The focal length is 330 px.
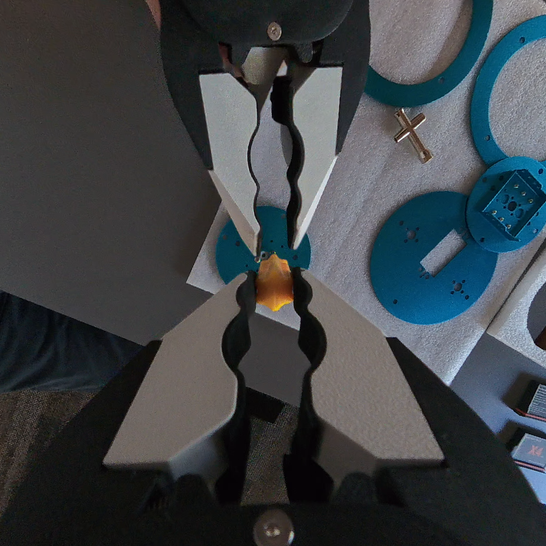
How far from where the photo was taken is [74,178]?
260mm

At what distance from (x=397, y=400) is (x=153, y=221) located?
244 mm

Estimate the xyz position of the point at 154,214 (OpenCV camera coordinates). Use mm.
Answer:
(-95, -45, 270)

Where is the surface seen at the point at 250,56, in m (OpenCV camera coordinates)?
(-0.011, -0.105, 0.173)

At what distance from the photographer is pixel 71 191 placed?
262 millimetres

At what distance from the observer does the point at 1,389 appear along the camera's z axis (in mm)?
432

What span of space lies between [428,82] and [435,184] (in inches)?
2.97

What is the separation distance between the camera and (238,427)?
7.1 cm

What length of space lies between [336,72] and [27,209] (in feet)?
0.804

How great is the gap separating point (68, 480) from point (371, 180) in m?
0.276

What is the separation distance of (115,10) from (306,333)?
0.883 ft

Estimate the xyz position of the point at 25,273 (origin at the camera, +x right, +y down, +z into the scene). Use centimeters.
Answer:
(-20.0, 0.2, 27.0)

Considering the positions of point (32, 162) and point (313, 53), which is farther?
point (32, 162)

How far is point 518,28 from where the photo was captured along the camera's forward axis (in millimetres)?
265

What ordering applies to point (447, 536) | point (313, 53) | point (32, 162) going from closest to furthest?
1. point (447, 536)
2. point (313, 53)
3. point (32, 162)

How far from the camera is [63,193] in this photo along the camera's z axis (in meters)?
0.262

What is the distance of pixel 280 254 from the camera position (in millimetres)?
279

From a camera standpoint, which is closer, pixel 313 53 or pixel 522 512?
pixel 522 512

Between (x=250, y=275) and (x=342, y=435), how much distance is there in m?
0.082

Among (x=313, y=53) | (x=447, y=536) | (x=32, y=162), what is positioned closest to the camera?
(x=447, y=536)

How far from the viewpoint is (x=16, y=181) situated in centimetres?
25.7

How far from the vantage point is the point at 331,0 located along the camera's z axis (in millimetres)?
145
